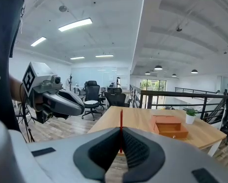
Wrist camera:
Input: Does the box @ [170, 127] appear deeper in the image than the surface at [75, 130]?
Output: No
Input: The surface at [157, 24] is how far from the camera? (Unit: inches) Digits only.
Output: 86.9
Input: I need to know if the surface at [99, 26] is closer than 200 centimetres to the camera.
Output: No
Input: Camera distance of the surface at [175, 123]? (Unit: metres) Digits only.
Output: 0.485
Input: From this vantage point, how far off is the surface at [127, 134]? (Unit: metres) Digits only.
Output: 0.093
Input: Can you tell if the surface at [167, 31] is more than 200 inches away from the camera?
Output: No
